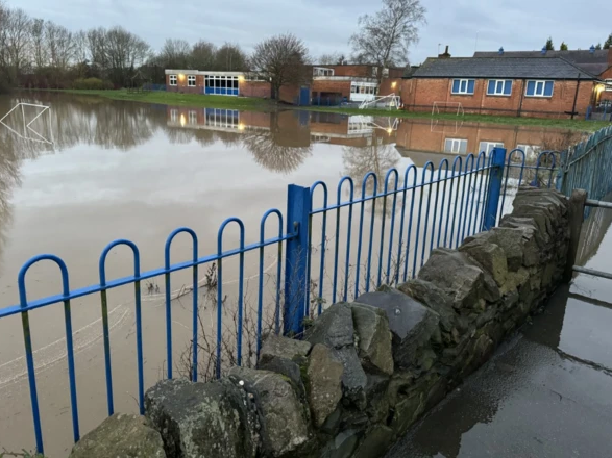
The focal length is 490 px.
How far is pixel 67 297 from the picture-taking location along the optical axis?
1913 millimetres

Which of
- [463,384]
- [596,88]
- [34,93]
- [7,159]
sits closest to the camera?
[463,384]

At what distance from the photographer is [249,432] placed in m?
2.04

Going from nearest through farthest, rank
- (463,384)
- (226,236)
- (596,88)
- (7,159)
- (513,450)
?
(513,450), (463,384), (226,236), (7,159), (596,88)

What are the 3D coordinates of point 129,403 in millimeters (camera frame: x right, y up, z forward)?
(-1270, -1258, 3501)

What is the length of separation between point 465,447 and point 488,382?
771 millimetres

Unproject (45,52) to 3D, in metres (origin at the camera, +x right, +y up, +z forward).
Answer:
(-40.79, 27.66, 76.02)

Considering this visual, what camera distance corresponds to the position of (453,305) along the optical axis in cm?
324

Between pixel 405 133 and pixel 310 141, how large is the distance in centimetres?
639

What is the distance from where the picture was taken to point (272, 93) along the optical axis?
55.5 metres

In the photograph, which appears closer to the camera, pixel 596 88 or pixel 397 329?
pixel 397 329

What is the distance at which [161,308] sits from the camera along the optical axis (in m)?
4.81

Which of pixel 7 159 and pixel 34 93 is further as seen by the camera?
pixel 34 93

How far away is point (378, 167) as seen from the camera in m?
13.7

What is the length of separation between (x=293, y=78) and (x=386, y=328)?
49688mm

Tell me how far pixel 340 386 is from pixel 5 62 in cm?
8097

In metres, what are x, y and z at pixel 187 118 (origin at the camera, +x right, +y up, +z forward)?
(-7.52, 7.03, 30.74)

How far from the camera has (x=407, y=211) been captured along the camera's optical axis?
8.35 m

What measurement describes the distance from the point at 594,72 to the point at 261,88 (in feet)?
123

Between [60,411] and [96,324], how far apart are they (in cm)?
119

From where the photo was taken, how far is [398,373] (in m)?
2.84

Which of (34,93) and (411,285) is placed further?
(34,93)

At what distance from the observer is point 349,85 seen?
176ft
